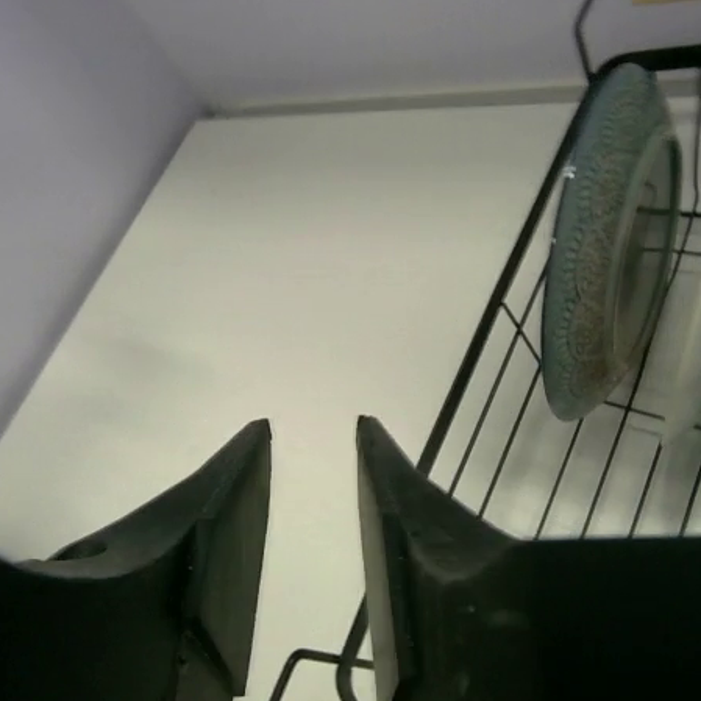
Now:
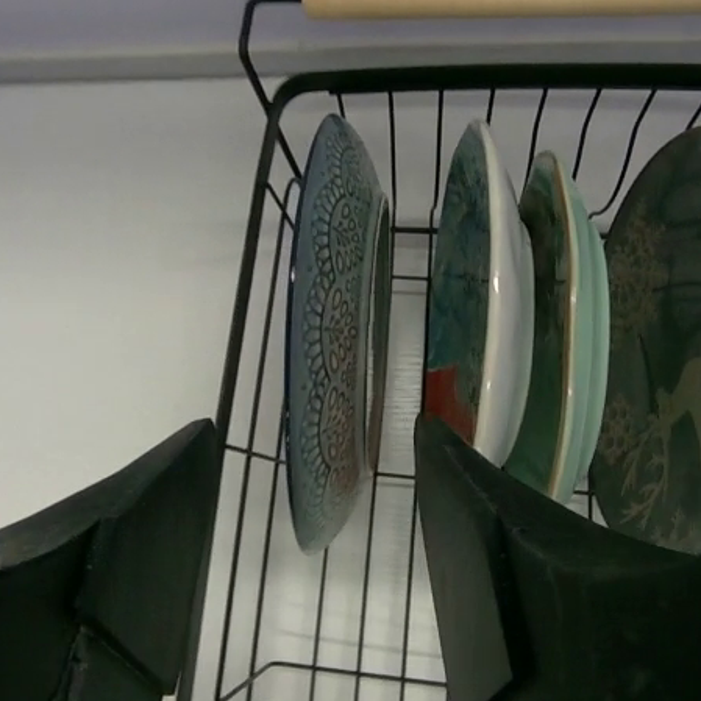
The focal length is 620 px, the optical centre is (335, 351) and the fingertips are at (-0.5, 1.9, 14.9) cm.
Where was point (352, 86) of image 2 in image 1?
[668, 62]
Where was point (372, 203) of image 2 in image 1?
[657, 127]
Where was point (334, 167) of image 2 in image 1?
[626, 85]
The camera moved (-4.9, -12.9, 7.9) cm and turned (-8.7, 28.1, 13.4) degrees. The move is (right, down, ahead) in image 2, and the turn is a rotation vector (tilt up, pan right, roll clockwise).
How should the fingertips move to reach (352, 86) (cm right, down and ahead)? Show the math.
Match in image 1: (668, 62)
Lens distortion: small
Without the rotation = (668, 62) rotated by (8.7, -28.1, -13.4) degrees = (269, -60)
Parallax in y = -60 - 86 = -146 px
Pixels from centre = -60 - 351 = -411 px
Depth = (focal length · move down - pixels from centre · move ahead) / parallax = (620 · (-12.9) - (-411) · 7.9) / (-146) = (-7998 - (-3246.9)) / (-146) = -4751.1 / (-146) = 32.5 cm
Right of the camera = (x - centre x) · depth / focal length = (352 - 335) · 32.5 / 620 = 0.9 cm
Down from the camera = (y - centre y) · depth / focal length = (86 - 351) · 32.5 / 620 = -13.9 cm
From the fingertips = (right, down, depth) - fingertips = (0.9, -13.9, 32.5) - (-0.5, 1.9, 14.9) = (1.4, -15.8, 17.6) cm
If I closed now, would that point be between the fingertips? no
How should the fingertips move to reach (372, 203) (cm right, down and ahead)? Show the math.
Match in image 1: (657, 127)
Lens distortion: small
Without the rotation = (657, 127) rotated by (8.7, -28.1, -13.4) degrees = (272, 9)
Parallax in y = 9 - 203 = -194 px
Pixels from centre = 9 - 351 = -342 px
Depth = (focal length · move down - pixels from centre · move ahead) / parallax = (620 · (-12.9) - (-342) · 7.9) / (-194) = (-7998 - (-2701.8)) / (-194) = -5296.2 / (-194) = 27.3 cm
Right of the camera = (x - centre x) · depth / focal length = (372 - 335) · 27.3 / 620 = 1.6 cm
Down from the camera = (y - centre y) · depth / focal length = (203 - 351) · 27.3 / 620 = -6.5 cm
From the fingertips = (right, down, depth) - fingertips = (1.6, -6.5, 27.3) - (-0.5, 1.9, 14.9) = (2.1, -8.4, 12.4) cm
If I closed now, would that point be between the fingertips? no
